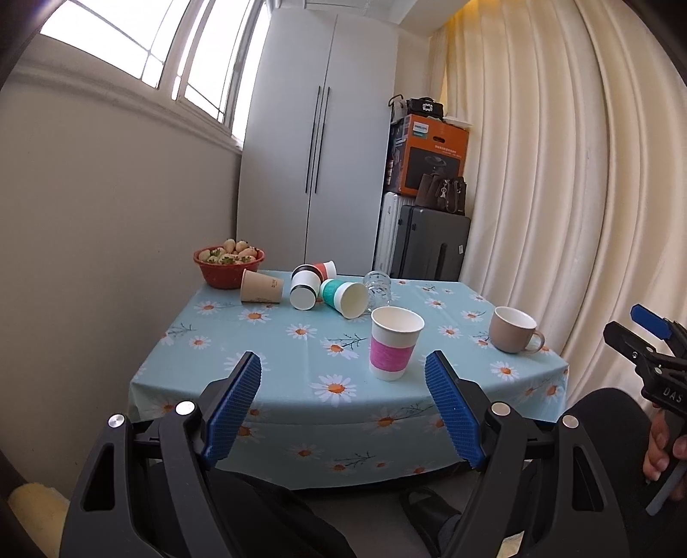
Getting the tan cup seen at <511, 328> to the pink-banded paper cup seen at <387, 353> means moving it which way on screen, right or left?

left

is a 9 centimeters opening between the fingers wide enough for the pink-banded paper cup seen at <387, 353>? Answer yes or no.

yes

